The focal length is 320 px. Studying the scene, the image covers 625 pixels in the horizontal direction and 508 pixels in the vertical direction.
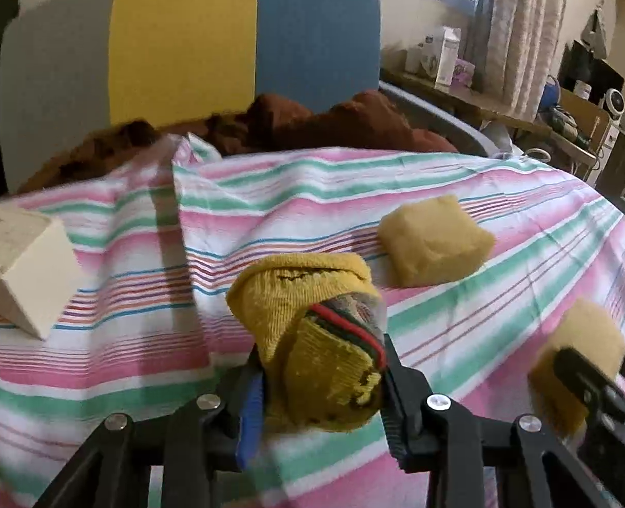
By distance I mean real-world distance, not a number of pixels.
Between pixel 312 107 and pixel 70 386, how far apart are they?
82.2cm

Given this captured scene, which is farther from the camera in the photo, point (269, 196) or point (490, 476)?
point (269, 196)

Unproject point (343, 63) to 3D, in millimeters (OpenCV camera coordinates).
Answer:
(82, -526, 755)

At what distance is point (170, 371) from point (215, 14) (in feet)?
2.629

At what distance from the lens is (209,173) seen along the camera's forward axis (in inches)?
10.38

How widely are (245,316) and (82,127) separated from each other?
2.629ft

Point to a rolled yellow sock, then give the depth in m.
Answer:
[319, 346], 0.088 m

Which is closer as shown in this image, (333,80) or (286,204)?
(286,204)

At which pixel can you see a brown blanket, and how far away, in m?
(325,120), 0.425 m

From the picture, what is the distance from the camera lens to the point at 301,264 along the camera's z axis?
112mm

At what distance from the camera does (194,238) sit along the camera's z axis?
184mm

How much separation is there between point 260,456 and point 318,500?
0.094ft

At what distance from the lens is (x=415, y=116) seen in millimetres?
730

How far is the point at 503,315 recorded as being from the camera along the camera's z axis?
0.606ft

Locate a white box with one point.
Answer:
(17, 267)

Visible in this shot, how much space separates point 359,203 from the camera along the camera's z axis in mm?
262

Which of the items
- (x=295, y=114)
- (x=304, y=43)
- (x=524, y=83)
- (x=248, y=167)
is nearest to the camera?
(x=248, y=167)

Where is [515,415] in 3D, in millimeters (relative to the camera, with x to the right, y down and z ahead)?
(109, 87, 127)

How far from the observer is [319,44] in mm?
707

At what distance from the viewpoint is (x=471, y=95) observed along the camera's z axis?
962 mm
